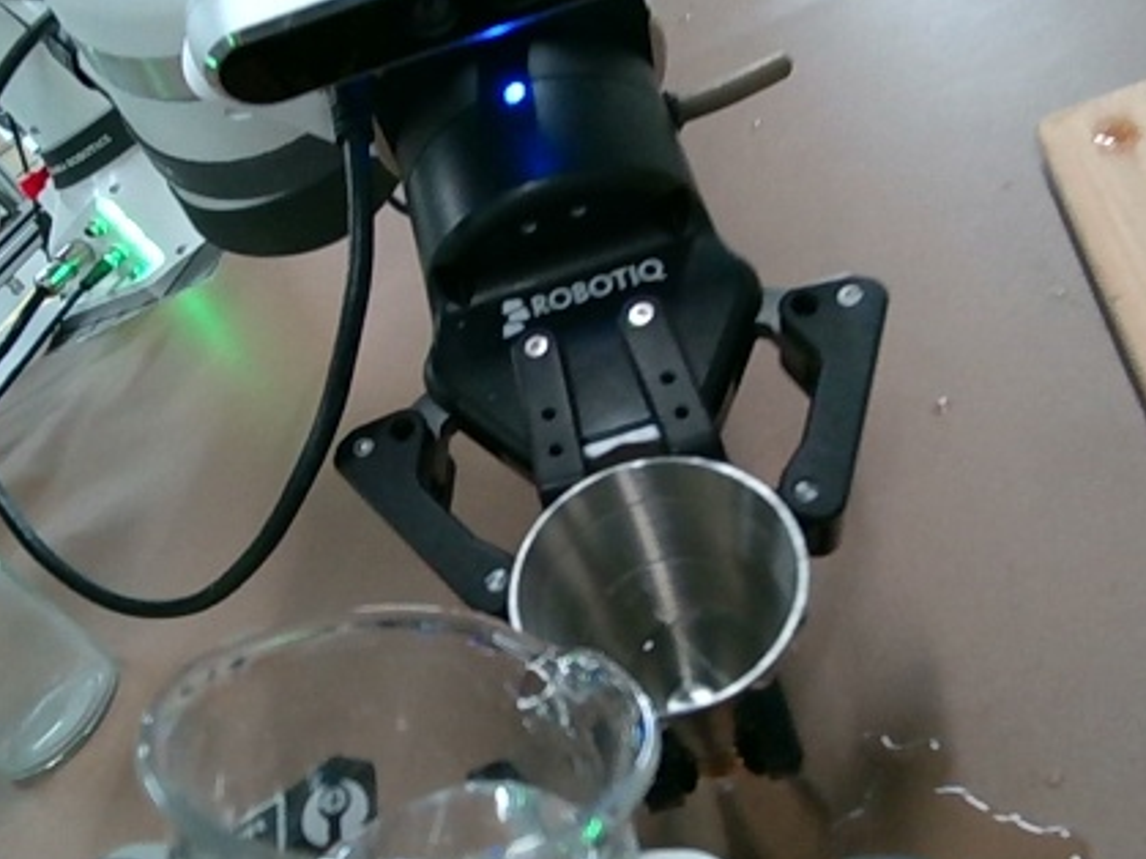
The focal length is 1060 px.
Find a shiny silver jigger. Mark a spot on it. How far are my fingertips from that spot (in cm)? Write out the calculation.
Where the fingertips would meet: pixel (429, 798), depth ≈ 16.4 cm
Shiny silver jigger: pixel (665, 564), depth ≈ 20.5 cm
Forward = object depth - fingertip depth = 20.5 - 16.4 = 4.1 cm
Right of the fingertips ≈ 4.3 cm
Down from the fingertips ≈ -3.0 cm
Straight-line distance = sqrt(forward^2 + right^2 + down^2) = sqrt(4.1^2 + 4.3^2 + (-3.0)^2) = 6.7 cm
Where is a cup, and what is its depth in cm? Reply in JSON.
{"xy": [397, 791], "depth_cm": 14.6}
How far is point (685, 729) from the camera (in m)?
0.19
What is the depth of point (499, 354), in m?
0.26
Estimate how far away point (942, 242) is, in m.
0.43
